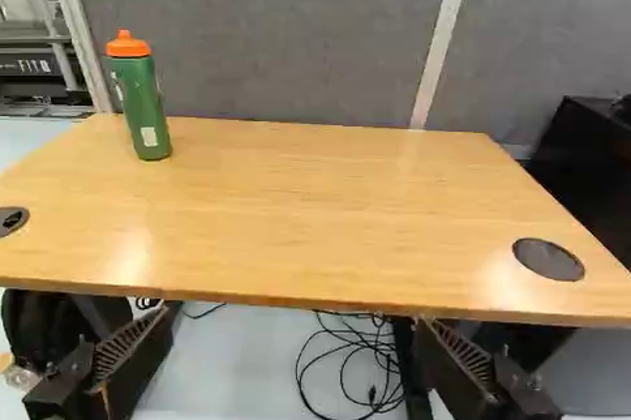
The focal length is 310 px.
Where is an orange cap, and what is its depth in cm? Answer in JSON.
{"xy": [125, 46], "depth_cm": 52.0}
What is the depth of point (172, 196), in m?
0.55
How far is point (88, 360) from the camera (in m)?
0.12
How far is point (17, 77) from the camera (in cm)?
262.8
